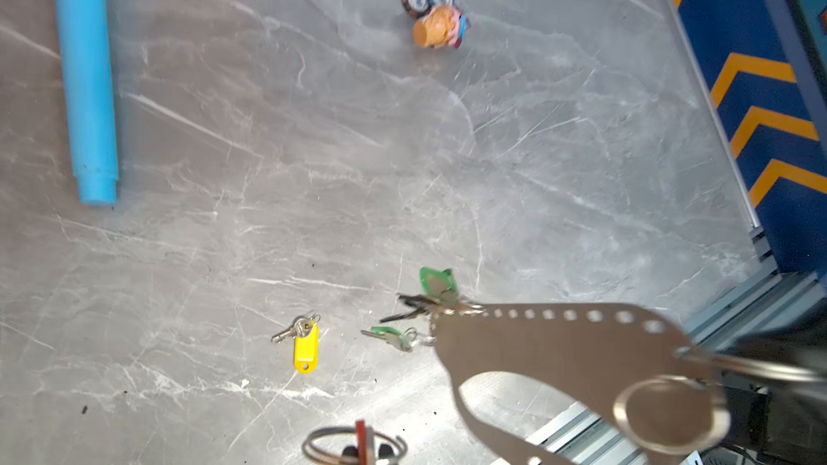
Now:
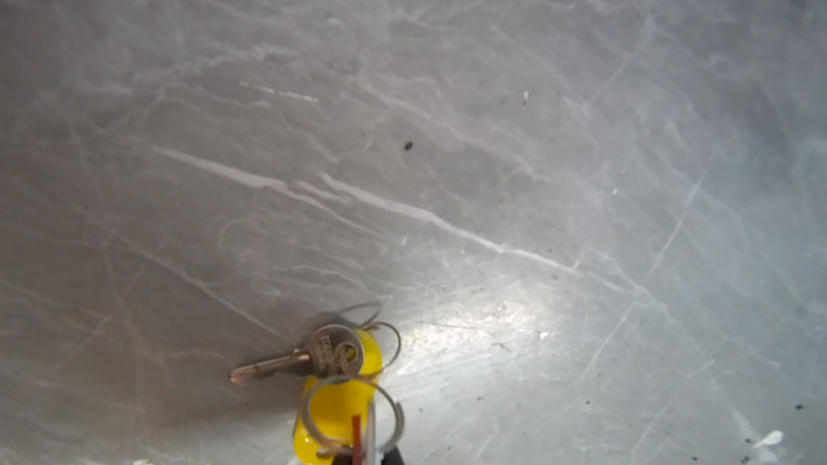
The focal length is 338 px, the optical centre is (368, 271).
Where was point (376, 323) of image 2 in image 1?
[314, 317]
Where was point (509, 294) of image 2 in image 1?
[354, 301]
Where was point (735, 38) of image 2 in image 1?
[394, 221]
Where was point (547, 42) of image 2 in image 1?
[343, 233]
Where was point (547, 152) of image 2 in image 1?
[352, 258]
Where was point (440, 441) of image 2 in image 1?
[346, 358]
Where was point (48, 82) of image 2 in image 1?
[222, 269]
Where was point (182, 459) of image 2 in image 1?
[258, 377]
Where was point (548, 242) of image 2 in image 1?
[361, 282]
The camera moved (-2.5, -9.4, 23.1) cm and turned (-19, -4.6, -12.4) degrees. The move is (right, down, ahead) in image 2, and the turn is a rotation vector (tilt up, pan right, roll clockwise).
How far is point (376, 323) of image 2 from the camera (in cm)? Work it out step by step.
Match in image 1: (314, 317)
Lens distortion: small
Without the rotation = (314, 317) rotated by (19, 4.6, 12.4) degrees = (345, 195)
Parallax in y = 195 − 323 = -128 px
Pixels from centre = 195 − 271 = -76 px
Depth = (focal length × move down − pixels from centre × move ahead) ÷ parallax = (338 × (-9.4) − (-76) × 23.1) ÷ (-128) = (-3177.2 − (-1755.6)) ÷ (-128) = -1421.6 ÷ (-128) = 11.1 cm
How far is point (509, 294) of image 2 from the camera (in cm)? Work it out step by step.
Match in image 1: (354, 301)
Lens distortion: small
Without the rotation = (354, 301) rotated by (19, 4.6, 12.4) degrees = (387, 187)
Parallax in x = 387 − 509 = -122 px
Pixels from centre = 387 − 368 = 19 px
Depth = (focal length × move right − pixels from centre × move ahead) ÷ parallax = (338 × (-2.5) − 19 × 23.1) ÷ (-122) = (-845 − 438.9) ÷ (-122) = -1283.9 ÷ (-122) = 10.5 cm
